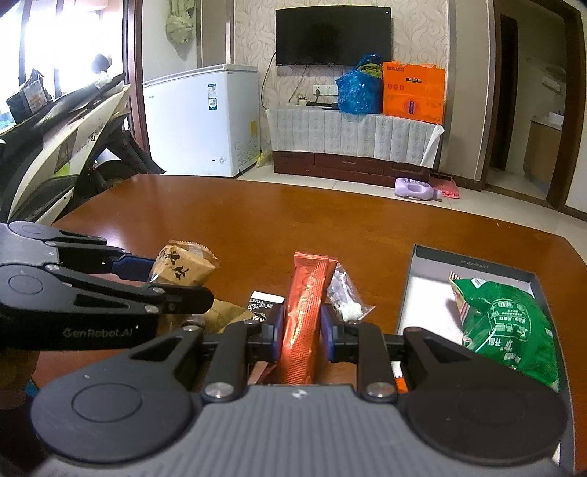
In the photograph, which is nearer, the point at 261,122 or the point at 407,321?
the point at 407,321

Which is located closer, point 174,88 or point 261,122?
point 174,88

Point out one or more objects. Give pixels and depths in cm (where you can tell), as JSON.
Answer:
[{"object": "tan wrapper", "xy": [224, 312]}, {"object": "small clear packet", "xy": [345, 294]}, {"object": "grey box", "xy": [473, 262], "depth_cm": 30.1}, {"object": "green snack bag", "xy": [510, 327]}, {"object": "long red snack packet", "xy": [305, 312]}, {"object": "black-and-white packet", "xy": [266, 301]}]

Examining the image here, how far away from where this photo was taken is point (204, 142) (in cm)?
206.8

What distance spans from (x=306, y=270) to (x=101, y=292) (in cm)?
12.9

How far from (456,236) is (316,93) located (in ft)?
7.469

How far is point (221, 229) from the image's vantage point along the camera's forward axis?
0.479m

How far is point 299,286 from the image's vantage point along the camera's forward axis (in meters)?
0.170

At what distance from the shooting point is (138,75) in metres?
1.901

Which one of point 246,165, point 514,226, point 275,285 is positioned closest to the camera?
point 275,285

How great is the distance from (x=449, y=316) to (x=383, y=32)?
2.389 metres

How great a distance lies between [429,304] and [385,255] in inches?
4.67

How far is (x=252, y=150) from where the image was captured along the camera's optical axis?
7.976ft

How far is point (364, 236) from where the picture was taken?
1.478 ft

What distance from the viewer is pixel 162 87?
186.0 centimetres

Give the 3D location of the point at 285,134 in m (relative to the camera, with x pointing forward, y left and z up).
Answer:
(2.077, 0.109, 0.931)

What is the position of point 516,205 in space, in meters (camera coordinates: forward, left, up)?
(1.878, -1.993, 0.401)

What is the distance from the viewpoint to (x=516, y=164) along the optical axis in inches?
108.19
